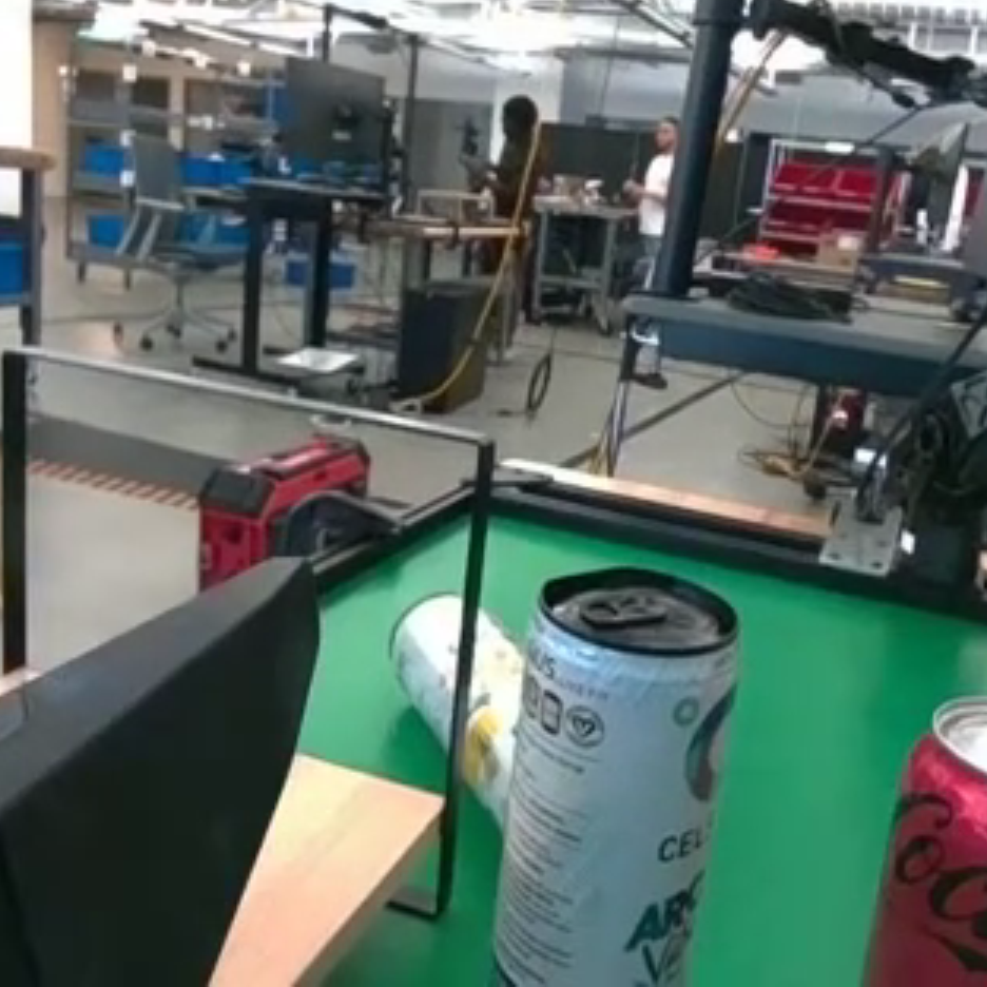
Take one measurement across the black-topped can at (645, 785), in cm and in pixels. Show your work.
Real size ~ 5.2 cm
Edge pixels: (515, 770), (716, 794)
Size in pixels = sqrt((716 - 515)**2 + (794 - 770)**2) = 202 px
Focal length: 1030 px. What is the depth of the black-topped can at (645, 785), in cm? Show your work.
Depth = focal length * real size / size in pixels = 1030 * 5.2 / 202 = 26.5 cm
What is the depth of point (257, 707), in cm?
9.1
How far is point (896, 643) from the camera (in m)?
0.66
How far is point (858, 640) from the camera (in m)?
0.66
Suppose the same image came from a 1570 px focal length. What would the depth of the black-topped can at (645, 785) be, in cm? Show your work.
Depth = focal length * real size / size in pixels = 1570 * 5.2 / 202 = 40.4 cm
